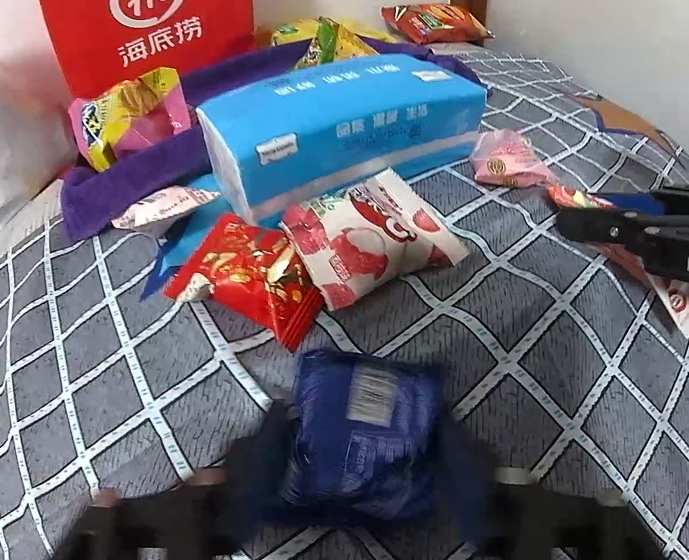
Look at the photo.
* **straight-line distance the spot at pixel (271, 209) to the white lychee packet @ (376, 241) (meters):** 0.057
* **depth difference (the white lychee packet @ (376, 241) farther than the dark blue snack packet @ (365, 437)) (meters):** 0.050
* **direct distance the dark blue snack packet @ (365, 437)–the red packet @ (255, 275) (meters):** 0.075
